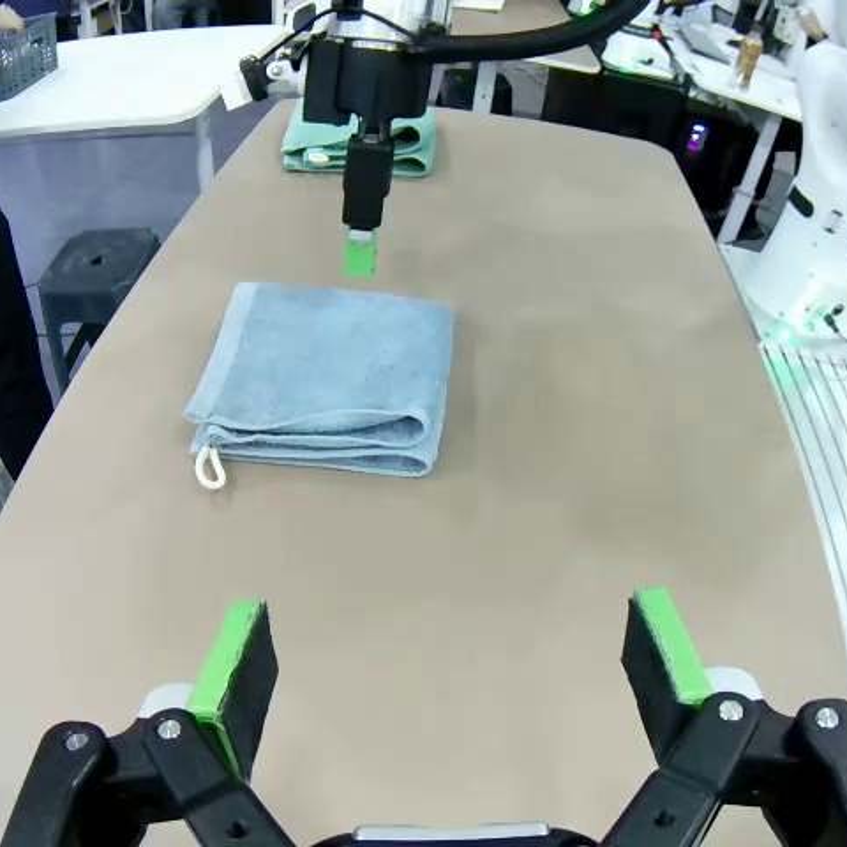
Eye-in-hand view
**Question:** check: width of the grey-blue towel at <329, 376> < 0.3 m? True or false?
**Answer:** True.

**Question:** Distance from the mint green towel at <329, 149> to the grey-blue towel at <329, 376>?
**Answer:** The segment joining the grey-blue towel at <329, 376> and the mint green towel at <329, 149> has a length of 0.372 m.

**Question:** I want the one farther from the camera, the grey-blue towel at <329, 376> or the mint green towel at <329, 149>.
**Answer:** Looking at the grey-blue towel at <329, 376> and the mint green towel at <329, 149>, the one further back is the mint green towel.

